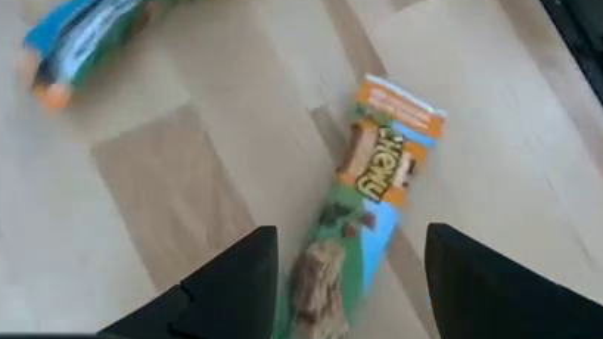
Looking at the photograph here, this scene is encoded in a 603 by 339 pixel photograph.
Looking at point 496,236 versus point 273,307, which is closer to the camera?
point 273,307

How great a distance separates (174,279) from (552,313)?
0.156 m

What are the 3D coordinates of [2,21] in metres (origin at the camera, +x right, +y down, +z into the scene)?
(-0.125, -0.062, 0.199)

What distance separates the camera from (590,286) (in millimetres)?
225

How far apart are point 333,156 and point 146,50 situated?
0.094 meters

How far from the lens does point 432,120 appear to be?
0.694 ft

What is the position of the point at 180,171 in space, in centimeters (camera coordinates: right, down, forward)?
(-5.0, 0.1, 20.1)

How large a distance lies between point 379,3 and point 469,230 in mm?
117

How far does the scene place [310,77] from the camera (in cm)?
21.9

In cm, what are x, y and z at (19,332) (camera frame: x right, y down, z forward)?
(-10.7, 6.2, 18.3)

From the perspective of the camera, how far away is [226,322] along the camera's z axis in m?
0.065

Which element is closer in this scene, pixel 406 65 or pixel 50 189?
pixel 50 189

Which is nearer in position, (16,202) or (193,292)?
(193,292)

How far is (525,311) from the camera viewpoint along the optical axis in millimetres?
66

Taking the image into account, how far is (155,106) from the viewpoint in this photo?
204mm

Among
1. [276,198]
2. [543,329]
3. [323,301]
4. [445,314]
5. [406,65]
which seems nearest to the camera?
[543,329]

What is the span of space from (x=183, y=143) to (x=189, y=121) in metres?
0.010

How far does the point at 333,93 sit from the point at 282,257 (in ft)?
0.254

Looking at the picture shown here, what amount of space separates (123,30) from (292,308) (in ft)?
0.418

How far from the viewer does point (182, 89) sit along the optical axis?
20.7cm

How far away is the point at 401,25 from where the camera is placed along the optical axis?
0.232 m

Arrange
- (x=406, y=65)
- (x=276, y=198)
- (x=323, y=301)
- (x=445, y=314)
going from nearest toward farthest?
(x=445, y=314), (x=323, y=301), (x=276, y=198), (x=406, y=65)

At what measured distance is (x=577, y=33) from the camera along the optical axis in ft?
0.821
